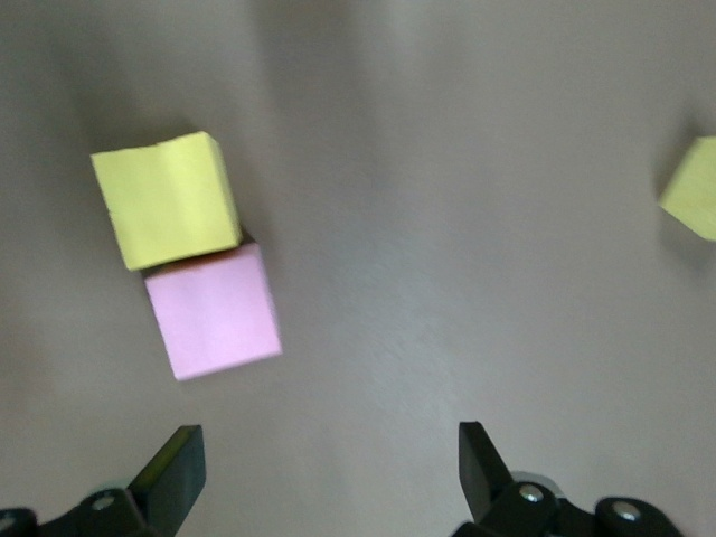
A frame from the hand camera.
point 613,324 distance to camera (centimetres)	37.4
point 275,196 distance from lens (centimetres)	29.4
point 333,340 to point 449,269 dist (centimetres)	10.3
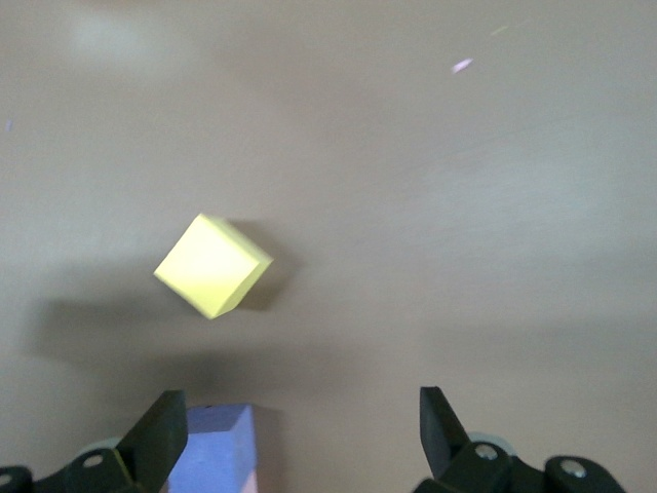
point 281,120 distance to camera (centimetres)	38.0
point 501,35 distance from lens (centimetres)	36.6
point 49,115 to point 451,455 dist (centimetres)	46.6
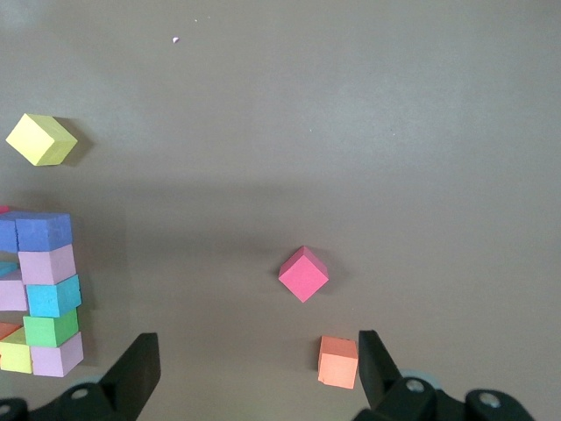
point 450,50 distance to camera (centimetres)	53.0
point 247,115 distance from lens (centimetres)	57.7
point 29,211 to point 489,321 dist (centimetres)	88.1
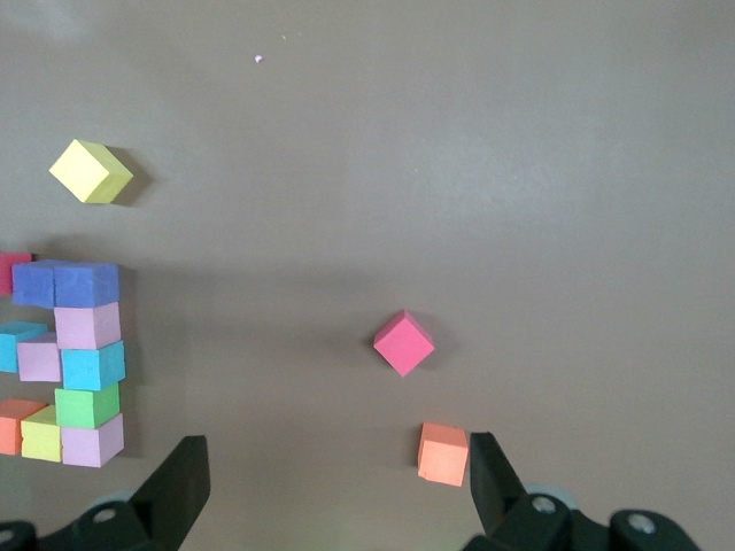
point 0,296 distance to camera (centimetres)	70.6
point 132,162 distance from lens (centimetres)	65.9
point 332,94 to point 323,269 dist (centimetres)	24.8
